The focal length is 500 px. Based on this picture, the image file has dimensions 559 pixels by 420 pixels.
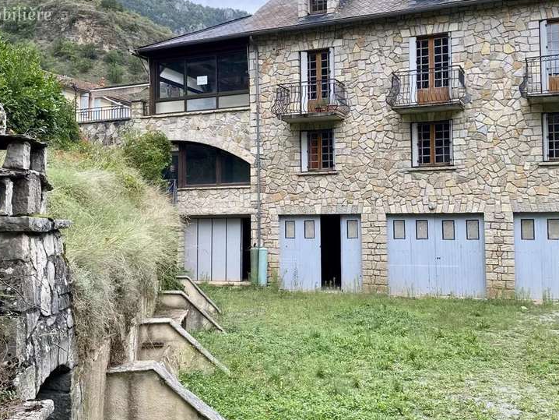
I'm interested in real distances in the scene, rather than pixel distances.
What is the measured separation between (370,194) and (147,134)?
7.36m

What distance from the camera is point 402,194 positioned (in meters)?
14.0

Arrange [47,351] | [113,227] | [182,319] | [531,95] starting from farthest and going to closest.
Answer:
1. [531,95]
2. [182,319]
3. [113,227]
4. [47,351]

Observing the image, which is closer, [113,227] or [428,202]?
[113,227]

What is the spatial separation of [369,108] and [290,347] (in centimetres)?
862

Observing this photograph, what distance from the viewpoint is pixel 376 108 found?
14.2 m

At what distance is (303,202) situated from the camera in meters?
15.2

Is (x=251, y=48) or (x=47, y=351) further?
(x=251, y=48)

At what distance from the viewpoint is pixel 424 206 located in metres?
13.8

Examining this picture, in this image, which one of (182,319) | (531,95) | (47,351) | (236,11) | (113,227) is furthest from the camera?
(236,11)

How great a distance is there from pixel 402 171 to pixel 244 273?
6.18m

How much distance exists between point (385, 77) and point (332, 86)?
163 cm

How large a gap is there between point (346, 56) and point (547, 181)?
6585 millimetres

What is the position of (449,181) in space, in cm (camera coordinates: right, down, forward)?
(468, -78, 1351)

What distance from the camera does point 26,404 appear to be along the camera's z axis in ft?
9.32

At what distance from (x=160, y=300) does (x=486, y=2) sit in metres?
11.1

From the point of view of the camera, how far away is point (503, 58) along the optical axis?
42.3 feet

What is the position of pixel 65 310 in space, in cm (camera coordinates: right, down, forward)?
(-150, 70, 364)

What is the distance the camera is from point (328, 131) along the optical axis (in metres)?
15.0

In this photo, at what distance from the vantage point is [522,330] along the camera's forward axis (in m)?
9.34

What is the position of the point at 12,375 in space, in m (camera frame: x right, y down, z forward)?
(-1.45, 0.89, 2.85)

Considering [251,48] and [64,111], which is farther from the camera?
[251,48]

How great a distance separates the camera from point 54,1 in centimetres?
4955
